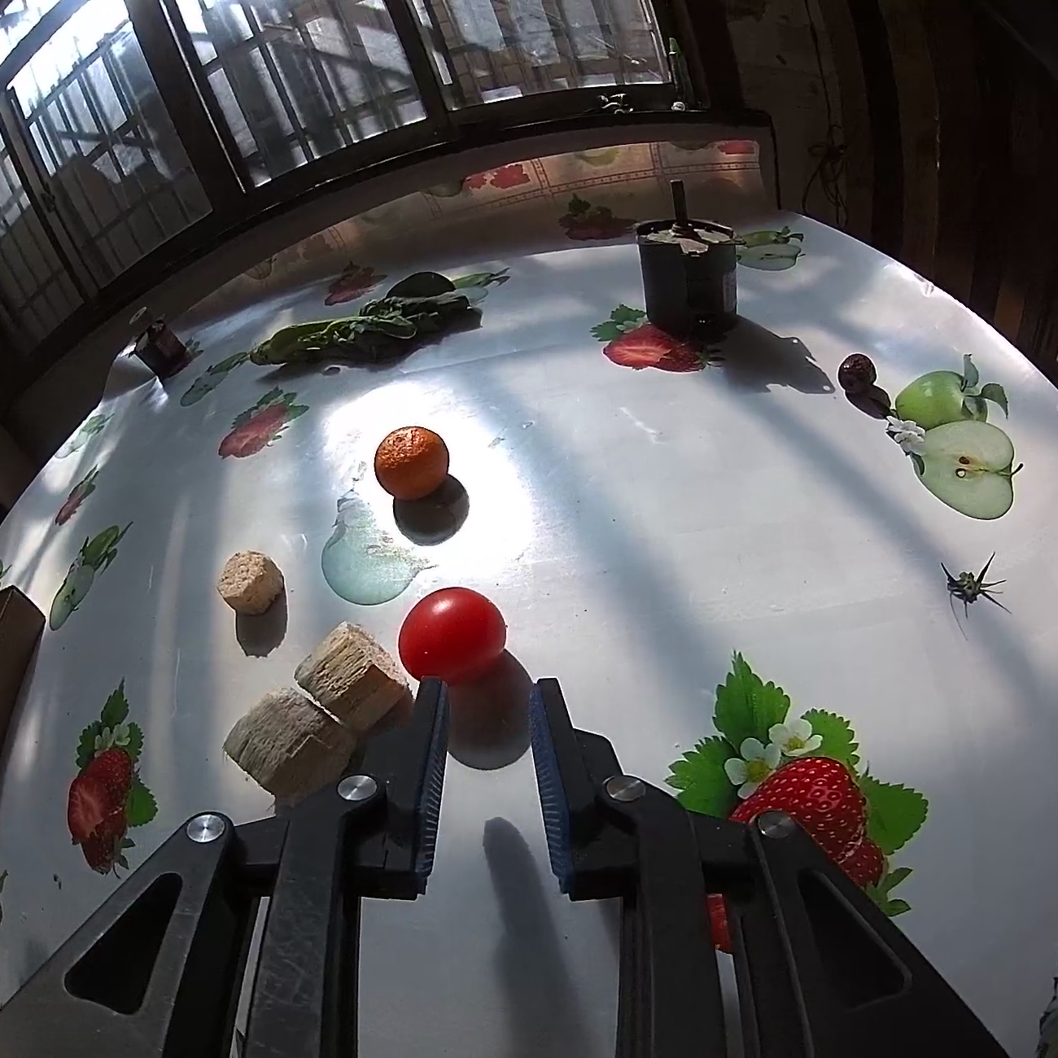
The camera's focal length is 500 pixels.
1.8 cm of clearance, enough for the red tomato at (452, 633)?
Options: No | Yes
No
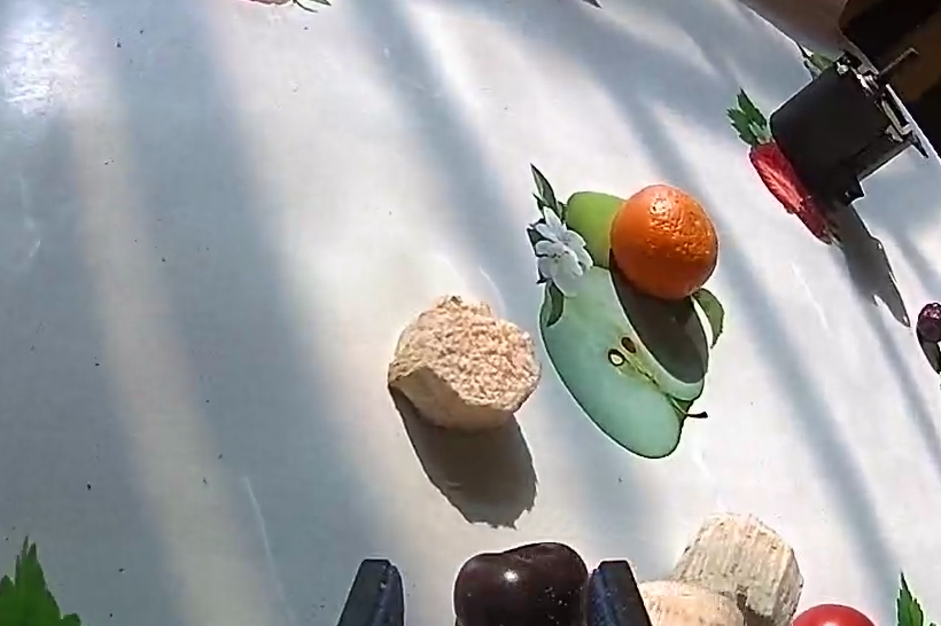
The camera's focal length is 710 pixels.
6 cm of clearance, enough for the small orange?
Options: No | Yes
Yes
